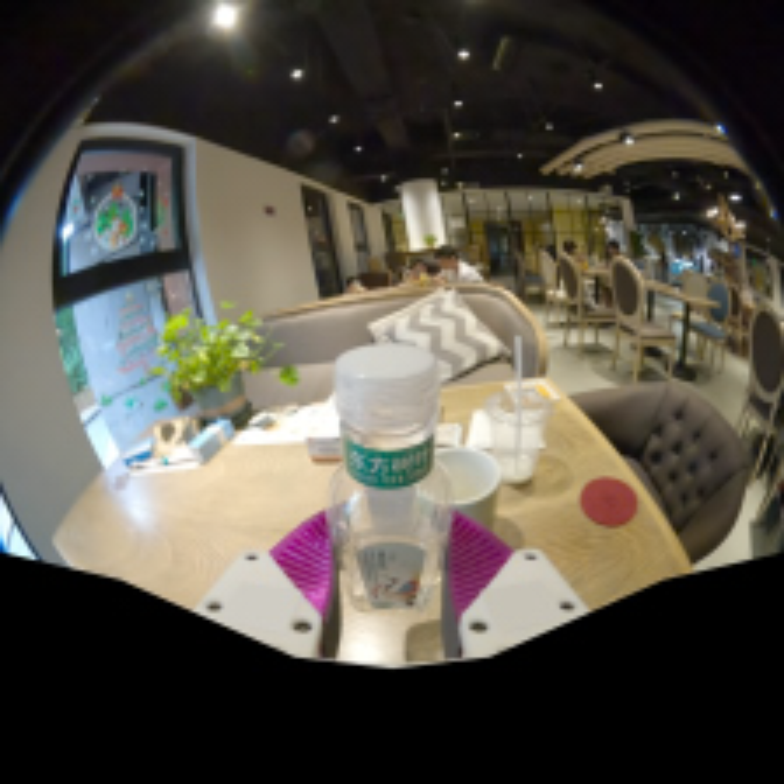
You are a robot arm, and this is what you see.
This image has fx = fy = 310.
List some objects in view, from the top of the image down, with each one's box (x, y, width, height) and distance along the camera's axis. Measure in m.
white cylindrical lamp: [399, 178, 49, 74]; 4.462 m
wooden dining chair: [560, 252, 56, 102]; 2.357 m
wooden dining chair: [539, 252, 28, 70]; 3.209 m
wooden dining chair: [514, 252, 32, 49]; 5.261 m
wooden dining chair: [612, 256, 64, 126]; 1.586 m
beige sofa: [245, 284, 305, 122]; 1.578 m
chevron pillow: [368, 290, 143, 92]; 1.281 m
green potted plant: [150, 308, 148, 116]; 0.556 m
clear plastic cup: [483, 388, 70, 95]; 0.332 m
white cup: [434, 448, 66, 80]; 0.312 m
red round coaster: [581, 480, 56, 48]; 0.298 m

